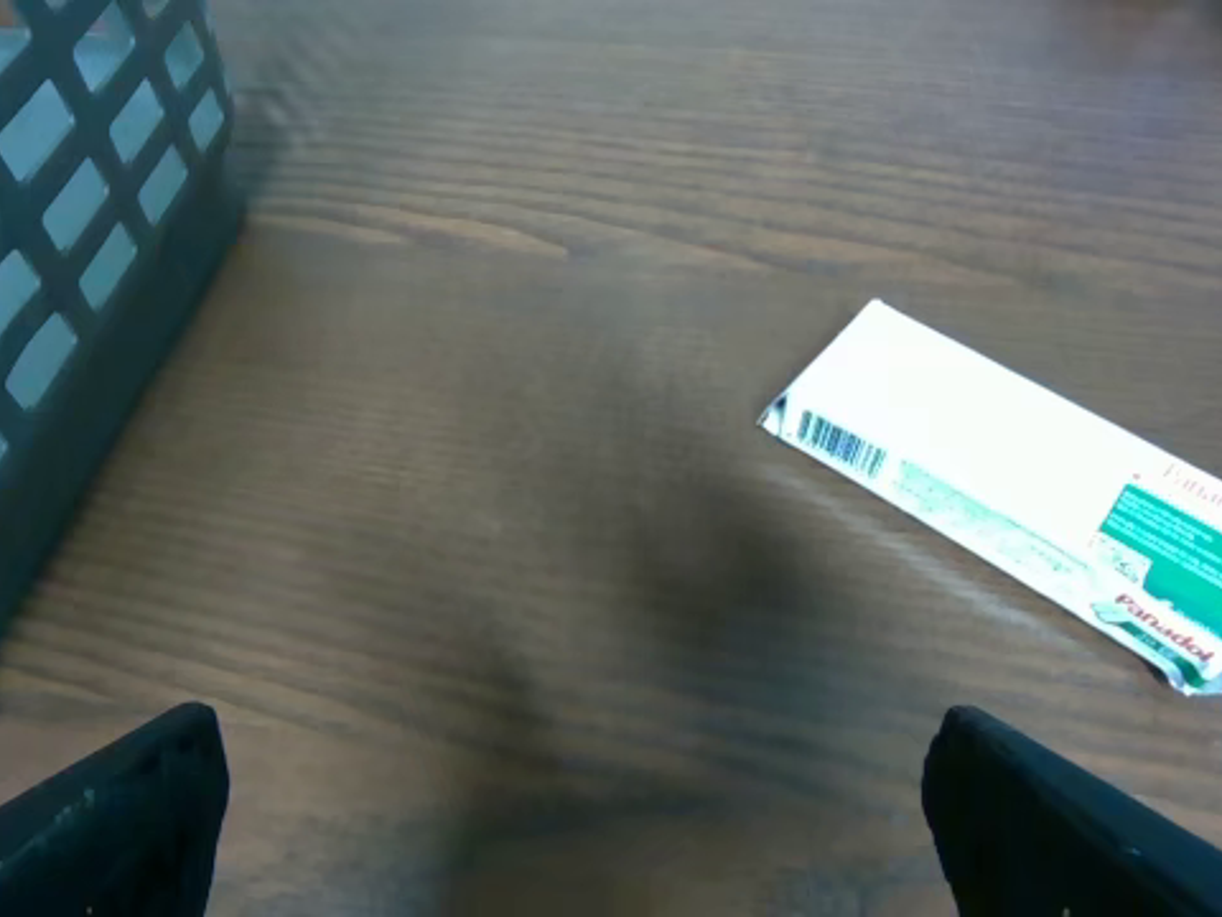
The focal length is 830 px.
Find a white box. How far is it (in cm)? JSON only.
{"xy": [1034, 520], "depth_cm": 20.9}
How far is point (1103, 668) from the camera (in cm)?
21.0
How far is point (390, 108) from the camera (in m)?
0.348
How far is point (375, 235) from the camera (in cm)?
30.7
